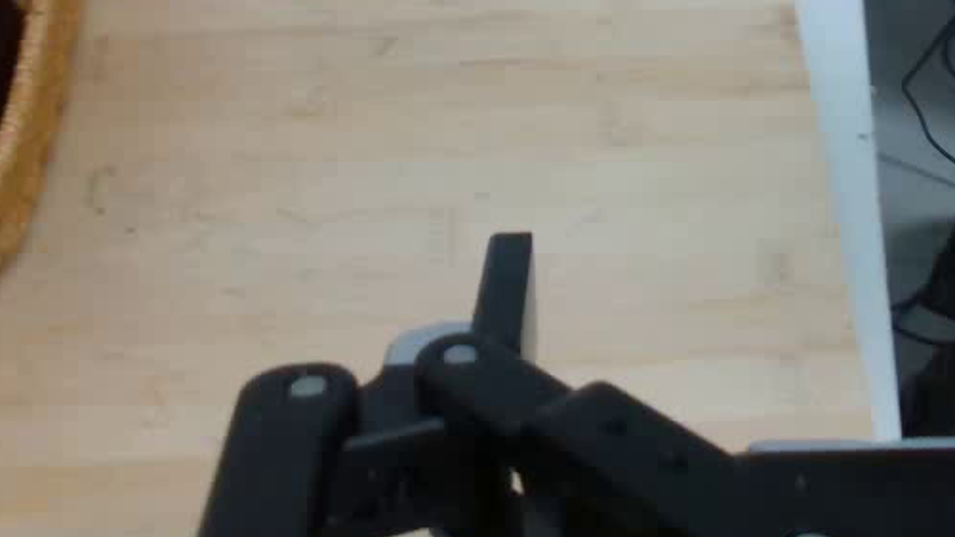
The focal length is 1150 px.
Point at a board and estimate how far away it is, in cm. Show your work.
Position in the image: (447, 56)
Edge pixels: (34, 218), (829, 192)
Apparent size = sqrt((829 - 34)^2 + (218 - 192)^2) = 795 px
Real size: about 33.0 cm
Distance from the camera = focal length * real size / apparent size = 1150 * 33.0 / 795 = 47.7 cm
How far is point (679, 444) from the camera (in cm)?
11.1
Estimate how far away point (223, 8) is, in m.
0.533
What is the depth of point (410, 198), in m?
0.485
